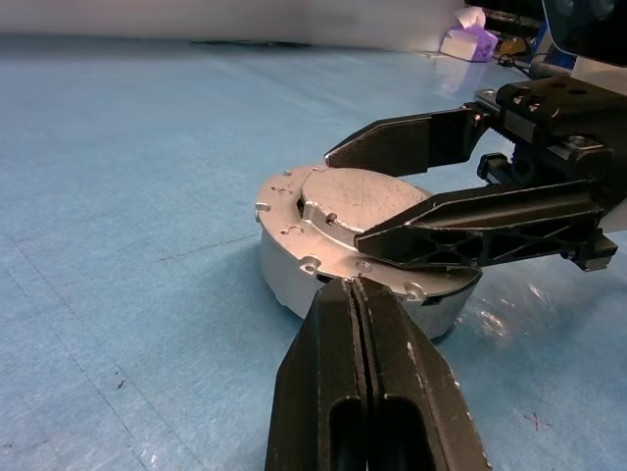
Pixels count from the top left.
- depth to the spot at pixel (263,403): 12.5 cm.
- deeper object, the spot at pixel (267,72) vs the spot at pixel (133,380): The spot at pixel (267,72).
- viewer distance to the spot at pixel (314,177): 16.0 cm.
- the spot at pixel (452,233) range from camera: 11.7 cm.
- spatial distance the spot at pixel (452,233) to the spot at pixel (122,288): 12.6 cm.
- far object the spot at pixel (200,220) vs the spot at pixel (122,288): The spot at pixel (200,220).
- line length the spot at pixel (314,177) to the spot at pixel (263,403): 8.8 cm.
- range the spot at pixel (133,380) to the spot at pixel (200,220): 9.6 cm.
